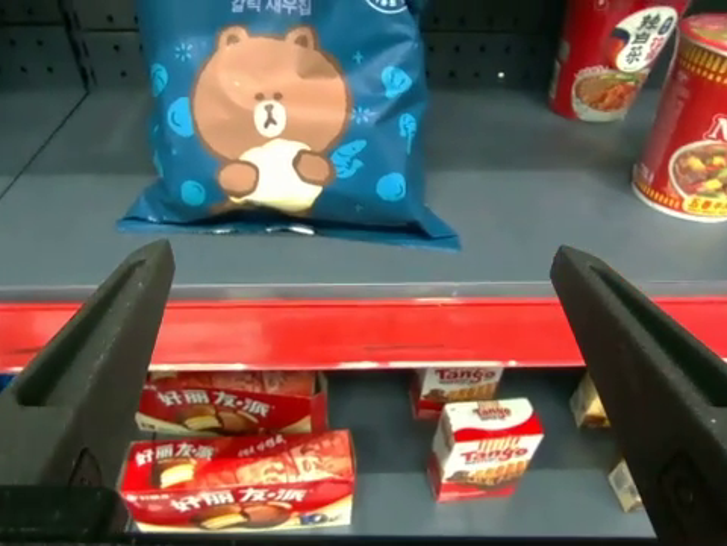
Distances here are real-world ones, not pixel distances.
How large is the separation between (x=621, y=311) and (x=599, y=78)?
39.6 centimetres

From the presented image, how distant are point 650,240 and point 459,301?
14.0 cm

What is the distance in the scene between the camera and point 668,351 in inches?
3.79

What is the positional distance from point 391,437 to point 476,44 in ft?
1.579

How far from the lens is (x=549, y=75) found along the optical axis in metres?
0.508

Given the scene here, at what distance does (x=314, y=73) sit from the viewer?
0.265 meters

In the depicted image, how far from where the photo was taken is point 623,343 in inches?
3.86

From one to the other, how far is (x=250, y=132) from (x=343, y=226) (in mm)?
85

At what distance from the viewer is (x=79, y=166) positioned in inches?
14.39

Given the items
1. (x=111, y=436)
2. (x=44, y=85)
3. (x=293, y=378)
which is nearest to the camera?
(x=111, y=436)

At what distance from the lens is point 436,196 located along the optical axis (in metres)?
0.353

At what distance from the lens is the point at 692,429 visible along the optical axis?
0.079 meters

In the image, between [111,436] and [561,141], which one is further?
[561,141]

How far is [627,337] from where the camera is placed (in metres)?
0.097

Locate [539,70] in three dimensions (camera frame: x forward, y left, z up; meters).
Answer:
(0.505, -0.176, 0.203)

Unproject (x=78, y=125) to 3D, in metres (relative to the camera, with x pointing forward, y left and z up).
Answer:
(0.417, 0.252, 0.130)

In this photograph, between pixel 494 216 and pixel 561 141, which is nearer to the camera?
pixel 494 216

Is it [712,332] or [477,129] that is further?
[477,129]

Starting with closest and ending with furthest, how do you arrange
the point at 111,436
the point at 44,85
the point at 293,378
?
the point at 111,436 < the point at 44,85 < the point at 293,378

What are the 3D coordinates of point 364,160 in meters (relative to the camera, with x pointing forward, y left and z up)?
(0.275, 0.000, 0.063)

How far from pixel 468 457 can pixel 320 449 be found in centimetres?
16.5

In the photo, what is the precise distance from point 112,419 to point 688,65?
0.351 metres

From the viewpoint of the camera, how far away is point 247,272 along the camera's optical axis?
11.14 inches
